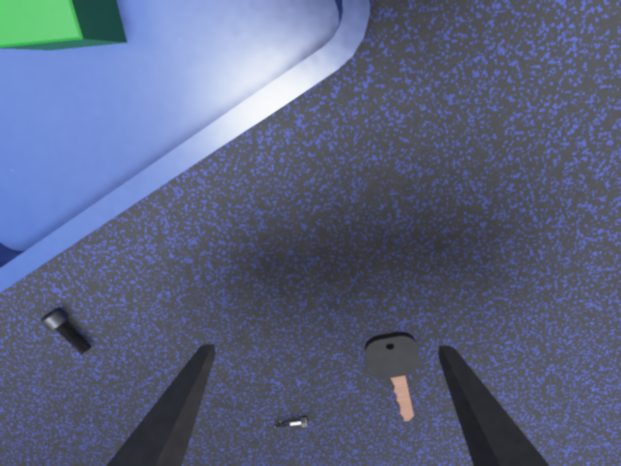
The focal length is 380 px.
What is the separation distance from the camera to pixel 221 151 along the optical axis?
0.142 meters

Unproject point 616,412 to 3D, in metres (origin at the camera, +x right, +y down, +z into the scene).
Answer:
(0.155, 0.091, 0.191)

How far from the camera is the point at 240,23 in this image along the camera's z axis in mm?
121

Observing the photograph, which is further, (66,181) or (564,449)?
(564,449)

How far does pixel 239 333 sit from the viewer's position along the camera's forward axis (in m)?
0.177

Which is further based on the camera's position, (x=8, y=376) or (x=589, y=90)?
(x=8, y=376)

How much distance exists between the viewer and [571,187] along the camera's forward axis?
14.3 centimetres

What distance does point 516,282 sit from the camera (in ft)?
0.530

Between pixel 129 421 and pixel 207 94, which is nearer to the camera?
pixel 207 94

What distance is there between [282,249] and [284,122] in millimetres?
51

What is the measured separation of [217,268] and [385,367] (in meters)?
0.091

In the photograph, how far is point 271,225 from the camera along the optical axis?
0.154 metres

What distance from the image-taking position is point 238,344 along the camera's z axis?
0.591 feet

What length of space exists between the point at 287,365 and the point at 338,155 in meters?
0.106

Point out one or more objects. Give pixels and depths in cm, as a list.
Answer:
- tray (147,108): 13.3 cm
- key (394,363): 17.8 cm
- bolt (293,422): 19.7 cm

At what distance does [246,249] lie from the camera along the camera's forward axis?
0.520 feet

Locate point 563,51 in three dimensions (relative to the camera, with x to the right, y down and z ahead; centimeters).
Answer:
(8.3, -6.0, 12.4)

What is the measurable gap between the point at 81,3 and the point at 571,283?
20.1cm
